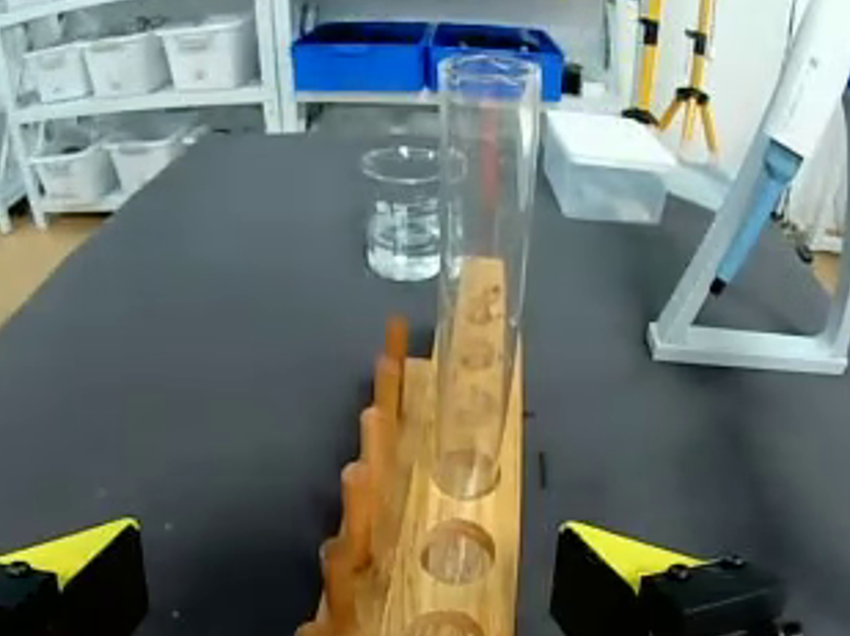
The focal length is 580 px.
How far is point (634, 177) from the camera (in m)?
0.47
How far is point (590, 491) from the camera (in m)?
0.27
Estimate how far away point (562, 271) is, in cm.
43.0
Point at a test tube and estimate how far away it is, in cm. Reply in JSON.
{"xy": [491, 94], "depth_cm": 10.2}
